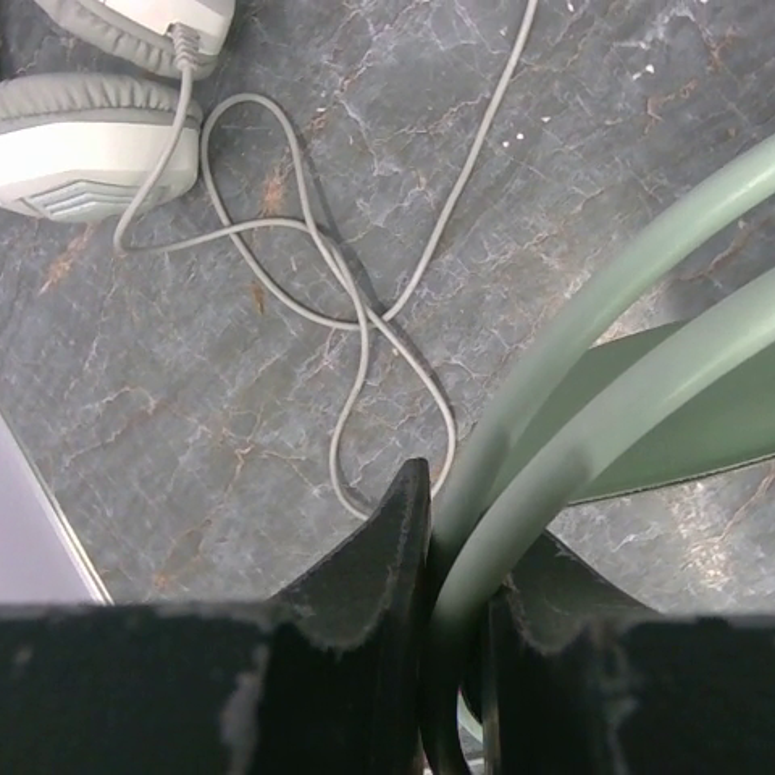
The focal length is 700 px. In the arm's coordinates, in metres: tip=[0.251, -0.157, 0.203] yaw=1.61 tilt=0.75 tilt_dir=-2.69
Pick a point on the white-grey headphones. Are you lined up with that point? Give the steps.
White-grey headphones: pixel (50, 141)
Going straight down, the gripper lands at: (600, 347)
Gap right in the picture ≈ -0.211 m
Gap up in the picture ≈ 0.090 m
Picture right, in the arm's axes = (cos(yaw), sin(yaw)) = (cos(1.61), sin(1.61)) = (-0.039, 0.999)
Picture up, in the arm's axes = (-sin(yaw), cos(yaw)) = (-0.999, -0.039)
Move = gap right × picture right + gap up × picture up = -0.211 × (-0.039, 0.999) + 0.090 × (-0.999, -0.039) = (-0.082, -0.214) m
New position = tip + move = (0.251, -0.157) + (-0.082, -0.214) = (0.169, -0.371) m
Length of the move = √((-0.082)² + (-0.214)²) = 0.229 m
Lined up (within 0.02 m)? 0.229 ≥ 0.02, so no
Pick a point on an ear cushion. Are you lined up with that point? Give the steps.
Ear cushion: pixel (36, 100)
Going straight down, the gripper lands at: (600, 347)
Gap right in the picture ≈ -0.215 m
Gap up in the picture ≈ 0.107 m
Picture right, in the arm's axes = (cos(yaw), sin(yaw)) = (cos(1.61), sin(1.61)) = (-0.039, 0.999)
Picture up, in the arm's axes = (-sin(yaw), cos(yaw)) = (-0.999, -0.039)
Move = gap right × picture right + gap up × picture up = -0.215 × (-0.039, 0.999) + 0.107 × (-0.999, -0.039) = (-0.099, -0.219) m
New position = tip + move = (0.251, -0.157) + (-0.099, -0.219) = (0.152, -0.376) m
Length of the move = √((-0.099)² + (-0.219)²) = 0.240 m
Lined up (within 0.02 m)? 0.240 ≥ 0.02, so no
